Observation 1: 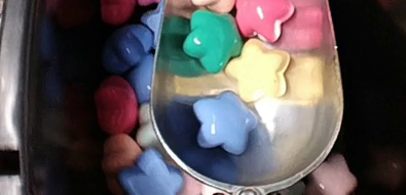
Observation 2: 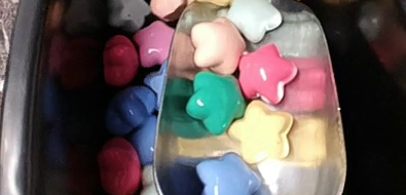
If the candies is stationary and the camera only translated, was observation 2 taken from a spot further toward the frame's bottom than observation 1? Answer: no
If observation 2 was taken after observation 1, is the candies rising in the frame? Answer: no
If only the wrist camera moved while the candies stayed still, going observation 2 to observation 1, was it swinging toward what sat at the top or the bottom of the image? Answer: the bottom
